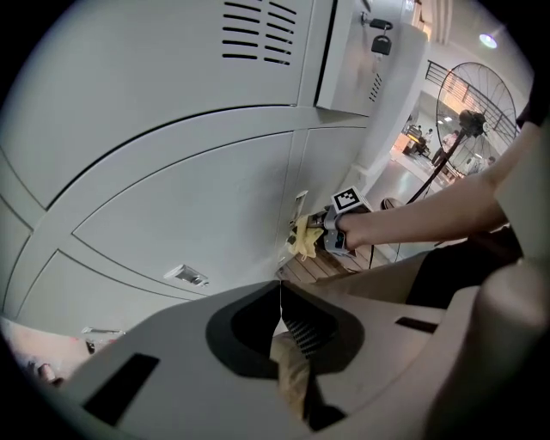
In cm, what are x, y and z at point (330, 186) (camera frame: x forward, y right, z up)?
(40.5, 17.4, 10.6)

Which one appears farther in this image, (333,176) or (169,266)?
(333,176)

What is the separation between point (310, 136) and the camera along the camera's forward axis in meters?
0.17

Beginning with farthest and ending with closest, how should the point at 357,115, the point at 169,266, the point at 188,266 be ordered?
the point at 357,115 → the point at 188,266 → the point at 169,266

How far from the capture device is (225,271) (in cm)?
29.7

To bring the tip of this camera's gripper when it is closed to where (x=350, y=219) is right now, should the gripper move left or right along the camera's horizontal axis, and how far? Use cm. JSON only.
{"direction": "right", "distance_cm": 15.3}

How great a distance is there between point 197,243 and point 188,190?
89mm

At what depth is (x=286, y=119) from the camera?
126 mm

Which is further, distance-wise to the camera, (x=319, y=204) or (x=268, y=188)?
(x=319, y=204)

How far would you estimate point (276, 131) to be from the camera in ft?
0.43

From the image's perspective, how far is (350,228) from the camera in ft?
0.87

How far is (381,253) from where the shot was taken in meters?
0.81

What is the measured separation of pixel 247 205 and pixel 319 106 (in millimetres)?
169

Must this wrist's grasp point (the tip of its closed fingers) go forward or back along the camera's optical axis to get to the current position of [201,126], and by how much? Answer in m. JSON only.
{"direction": "back", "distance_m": 0.029}

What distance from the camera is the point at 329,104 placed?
12.1 centimetres

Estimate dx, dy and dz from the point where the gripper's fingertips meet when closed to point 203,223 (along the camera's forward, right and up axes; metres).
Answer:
(0.042, -0.103, 0.047)

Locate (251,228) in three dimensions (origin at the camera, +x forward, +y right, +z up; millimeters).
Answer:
(243, -50, -18)

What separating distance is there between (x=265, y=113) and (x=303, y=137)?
77 millimetres

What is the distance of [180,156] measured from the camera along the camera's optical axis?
0.281ft

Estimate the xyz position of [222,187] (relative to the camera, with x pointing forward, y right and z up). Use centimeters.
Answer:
(13.7, -6.2, 3.5)

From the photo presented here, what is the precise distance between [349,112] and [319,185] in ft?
0.62

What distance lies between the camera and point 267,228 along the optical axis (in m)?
0.29

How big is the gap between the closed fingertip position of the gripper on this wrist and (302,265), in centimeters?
81.9

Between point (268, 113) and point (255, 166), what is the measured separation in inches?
2.37

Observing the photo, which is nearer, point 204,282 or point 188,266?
point 188,266

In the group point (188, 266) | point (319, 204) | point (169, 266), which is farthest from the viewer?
point (319, 204)

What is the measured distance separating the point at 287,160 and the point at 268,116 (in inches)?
2.88
